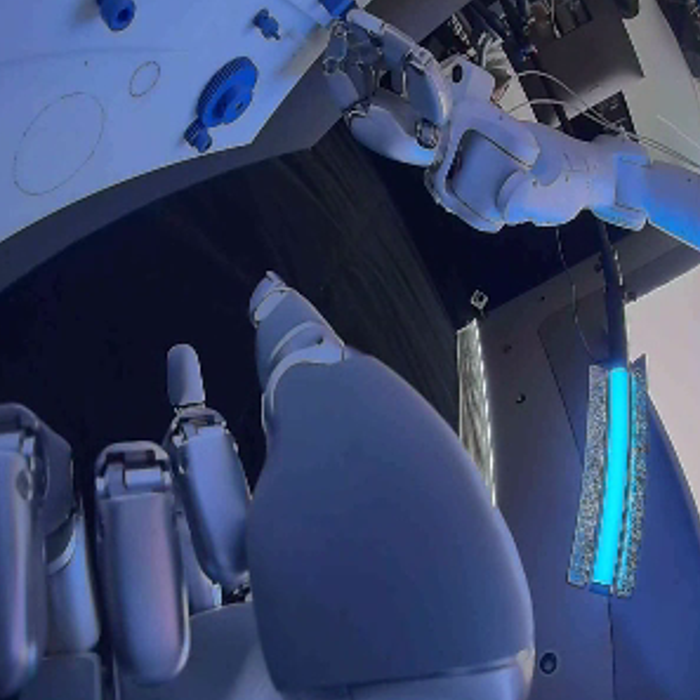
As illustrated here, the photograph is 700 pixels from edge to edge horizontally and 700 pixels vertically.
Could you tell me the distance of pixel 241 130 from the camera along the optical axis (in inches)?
13.81

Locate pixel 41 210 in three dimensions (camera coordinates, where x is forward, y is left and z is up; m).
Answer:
(0.143, 0.200, 0.088)

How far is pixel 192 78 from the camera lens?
0.191 meters

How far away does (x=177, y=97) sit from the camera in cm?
19.4

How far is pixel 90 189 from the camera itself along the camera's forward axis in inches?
7.15

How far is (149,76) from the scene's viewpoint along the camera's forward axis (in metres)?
0.153

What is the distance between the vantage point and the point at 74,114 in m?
0.120

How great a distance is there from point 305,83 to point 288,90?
65 mm

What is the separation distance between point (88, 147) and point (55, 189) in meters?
0.033

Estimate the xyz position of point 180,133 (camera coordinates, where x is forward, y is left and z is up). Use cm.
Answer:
(23.5, 13.9, 16.1)

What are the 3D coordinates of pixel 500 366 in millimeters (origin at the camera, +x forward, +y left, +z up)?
(2944, -1450, -88)

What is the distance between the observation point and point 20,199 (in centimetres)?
11.8

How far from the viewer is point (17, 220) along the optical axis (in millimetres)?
125

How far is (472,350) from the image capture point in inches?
128.36

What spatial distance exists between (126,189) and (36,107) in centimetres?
18.1
